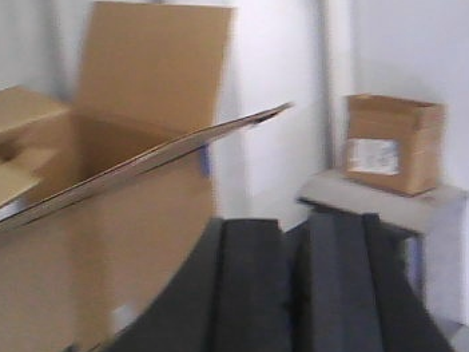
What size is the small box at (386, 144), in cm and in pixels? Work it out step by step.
True span ≈ 20.7 cm
Edges: (347, 141), (439, 148)
Apparent span = sqrt((439 - 347)^2 + (148 - 141)^2) = 92 px
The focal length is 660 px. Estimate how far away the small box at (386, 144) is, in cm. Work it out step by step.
Distance = focal length * true span / apparent span = 660 * 20.7 / 92 = 148.5 cm
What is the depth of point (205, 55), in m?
1.074
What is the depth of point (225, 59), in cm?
104.3
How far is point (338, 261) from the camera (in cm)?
9.9
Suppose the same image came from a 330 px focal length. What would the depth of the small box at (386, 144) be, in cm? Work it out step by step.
Distance = focal length * true span / apparent span = 330 * 20.7 / 92 = 74.2 cm
